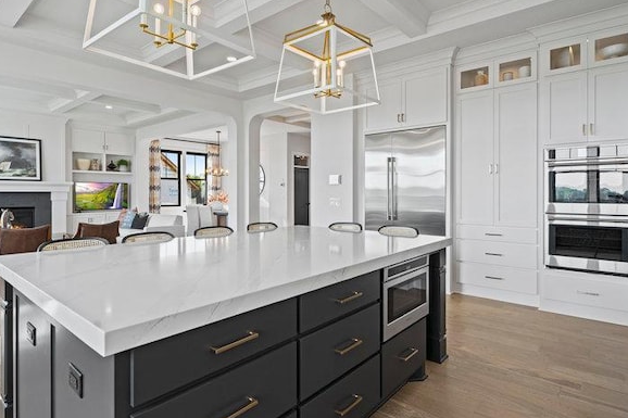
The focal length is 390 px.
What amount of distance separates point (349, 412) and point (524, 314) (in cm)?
271

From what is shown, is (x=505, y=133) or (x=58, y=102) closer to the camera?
(x=505, y=133)

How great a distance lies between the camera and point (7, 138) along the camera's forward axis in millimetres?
6947

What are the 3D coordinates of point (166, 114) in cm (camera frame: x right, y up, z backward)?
(-281, 181, -742)

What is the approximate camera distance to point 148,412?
40.4 inches

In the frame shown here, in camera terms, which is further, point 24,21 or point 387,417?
point 24,21

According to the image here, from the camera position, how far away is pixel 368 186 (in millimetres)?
5078

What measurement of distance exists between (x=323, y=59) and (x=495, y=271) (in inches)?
116

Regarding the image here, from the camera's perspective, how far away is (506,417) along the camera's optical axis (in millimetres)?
2087

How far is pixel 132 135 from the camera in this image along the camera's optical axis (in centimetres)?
888

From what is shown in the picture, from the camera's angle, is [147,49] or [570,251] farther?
[147,49]

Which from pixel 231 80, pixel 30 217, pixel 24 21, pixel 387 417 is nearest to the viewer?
pixel 387 417

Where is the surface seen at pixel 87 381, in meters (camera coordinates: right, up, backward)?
(-0.63, -0.48, -1.10)

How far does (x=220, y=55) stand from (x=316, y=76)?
8.10ft

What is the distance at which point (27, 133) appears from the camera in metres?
7.19

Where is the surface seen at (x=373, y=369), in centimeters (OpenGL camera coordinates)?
(30, -81, -198)

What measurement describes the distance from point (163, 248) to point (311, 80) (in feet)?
13.0

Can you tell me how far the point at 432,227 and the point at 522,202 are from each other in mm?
986

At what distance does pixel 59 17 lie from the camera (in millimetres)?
3698

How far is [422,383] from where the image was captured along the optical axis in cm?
244

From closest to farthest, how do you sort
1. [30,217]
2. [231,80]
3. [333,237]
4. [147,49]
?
[333,237] → [147,49] → [231,80] → [30,217]

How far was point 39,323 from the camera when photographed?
1.45m

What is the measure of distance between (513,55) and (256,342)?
4091 millimetres
